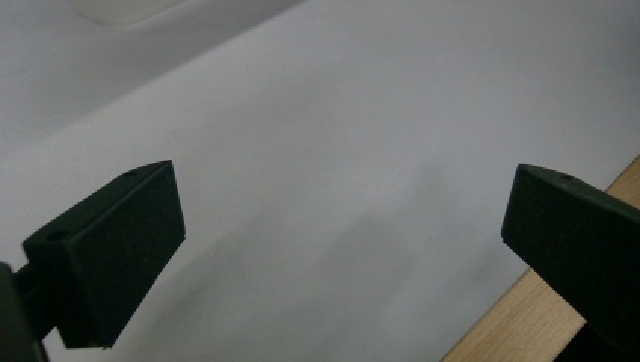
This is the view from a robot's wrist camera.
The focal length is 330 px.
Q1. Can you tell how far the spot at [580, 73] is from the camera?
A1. 16.8 cm

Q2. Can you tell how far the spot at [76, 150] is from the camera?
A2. 13.4 cm

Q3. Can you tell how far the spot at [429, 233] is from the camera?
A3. 12.7 cm

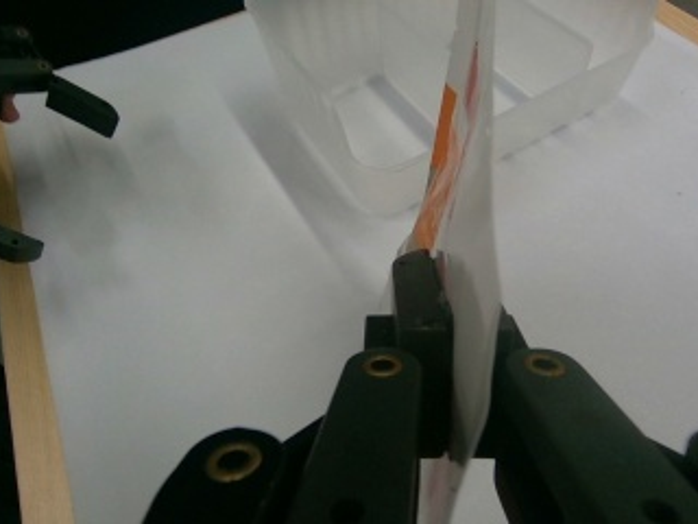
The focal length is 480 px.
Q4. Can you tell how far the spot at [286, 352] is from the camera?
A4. 26.0 cm

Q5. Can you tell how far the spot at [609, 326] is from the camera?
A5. 24.0 cm

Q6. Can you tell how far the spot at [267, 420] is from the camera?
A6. 24.2 cm

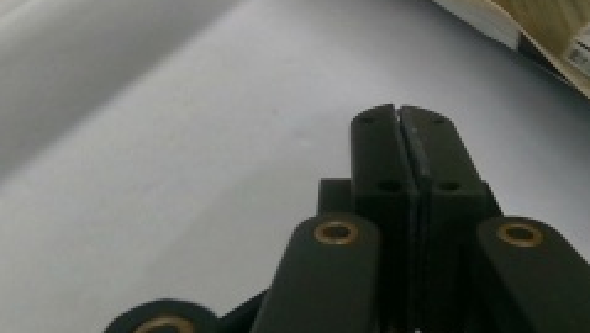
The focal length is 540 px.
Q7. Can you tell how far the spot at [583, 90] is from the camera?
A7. 11.5 cm

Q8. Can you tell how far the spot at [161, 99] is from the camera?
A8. 13.4 cm

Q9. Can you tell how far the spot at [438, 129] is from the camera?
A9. 9.8 cm

